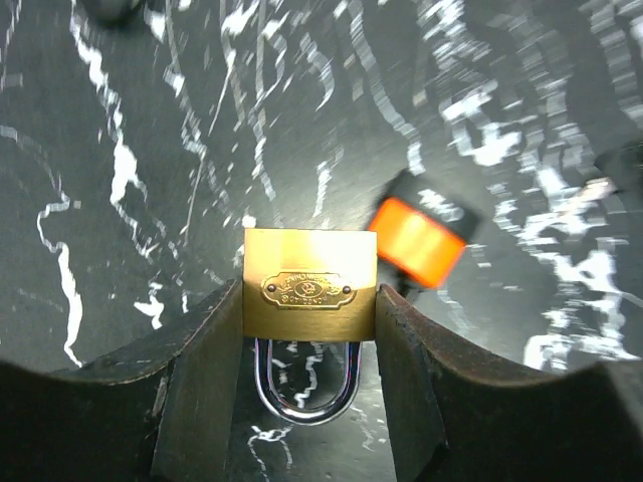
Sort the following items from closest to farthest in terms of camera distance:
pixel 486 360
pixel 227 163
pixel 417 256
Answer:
1. pixel 486 360
2. pixel 417 256
3. pixel 227 163

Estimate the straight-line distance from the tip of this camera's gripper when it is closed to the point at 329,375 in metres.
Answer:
0.064

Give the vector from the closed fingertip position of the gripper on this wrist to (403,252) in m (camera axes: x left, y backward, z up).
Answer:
(-0.043, -0.031, 0.015)

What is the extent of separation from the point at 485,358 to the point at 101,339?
0.578ft

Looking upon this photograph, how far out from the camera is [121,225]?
0.637 feet

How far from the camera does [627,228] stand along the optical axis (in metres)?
0.211

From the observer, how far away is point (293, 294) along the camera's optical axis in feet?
0.451

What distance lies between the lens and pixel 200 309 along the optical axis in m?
0.113

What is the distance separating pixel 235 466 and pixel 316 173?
0.486 feet

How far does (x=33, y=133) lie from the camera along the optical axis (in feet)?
0.645

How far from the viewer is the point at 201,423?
3.69 inches

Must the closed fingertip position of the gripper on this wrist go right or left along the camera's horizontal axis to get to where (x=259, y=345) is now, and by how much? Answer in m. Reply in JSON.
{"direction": "left", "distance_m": 0.018}

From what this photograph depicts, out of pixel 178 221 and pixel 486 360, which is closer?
pixel 486 360

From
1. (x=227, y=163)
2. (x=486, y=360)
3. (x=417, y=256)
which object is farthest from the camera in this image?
(x=227, y=163)

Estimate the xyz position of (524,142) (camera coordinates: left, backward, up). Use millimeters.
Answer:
(-115, -213, 55)

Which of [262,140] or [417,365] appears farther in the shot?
[262,140]

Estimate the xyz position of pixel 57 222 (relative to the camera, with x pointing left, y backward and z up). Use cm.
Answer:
(12.7, -19.2, 1.1)

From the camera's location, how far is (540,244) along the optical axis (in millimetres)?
207

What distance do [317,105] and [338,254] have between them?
10.3 cm

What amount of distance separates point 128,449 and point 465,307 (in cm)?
17.5

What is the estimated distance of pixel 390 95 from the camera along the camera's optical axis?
211 mm

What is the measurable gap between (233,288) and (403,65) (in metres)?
0.157

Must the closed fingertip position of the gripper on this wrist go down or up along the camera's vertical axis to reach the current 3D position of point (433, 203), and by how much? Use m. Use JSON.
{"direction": "up", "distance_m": 0.037}

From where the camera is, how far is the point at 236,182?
200 mm

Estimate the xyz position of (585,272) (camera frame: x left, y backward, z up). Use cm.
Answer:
(-14.4, -20.7, -1.5)

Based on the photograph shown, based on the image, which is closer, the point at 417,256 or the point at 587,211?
the point at 417,256

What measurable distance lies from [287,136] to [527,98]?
0.442 feet
